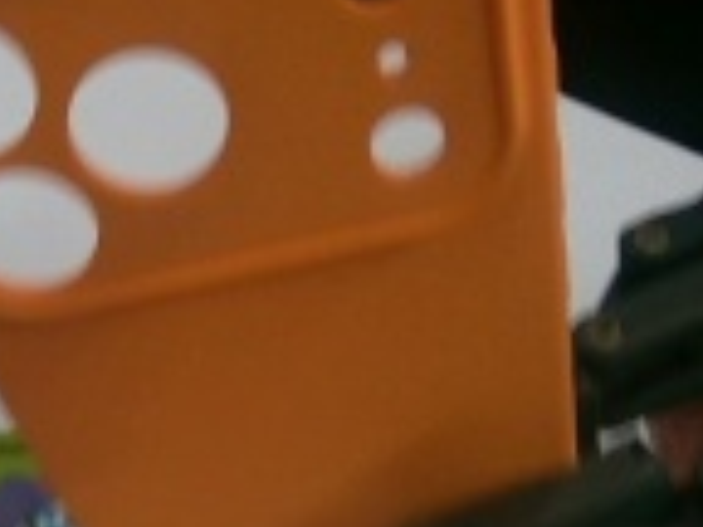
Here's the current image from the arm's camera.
What's the camera's distance to the case at [295, 353]?
Answer: 13.6 centimeters
Depth estimate for the spot at pixel [368, 12], please.
Answer: 10.7 centimeters
Along the camera's depth axis, how much farther is the spot at pixel [695, 222] than the spot at pixel [236, 7]?
Answer: 9.0 centimeters
What is the depth value of the spot at pixel [80, 300]?
Answer: 12.6 centimeters
Which is further off, the spot at pixel [261, 470] or the spot at pixel [305, 207]?
Answer: the spot at pixel [261, 470]
please estimate depth for the spot at pixel [90, 51]
Answer: 10.6 centimeters
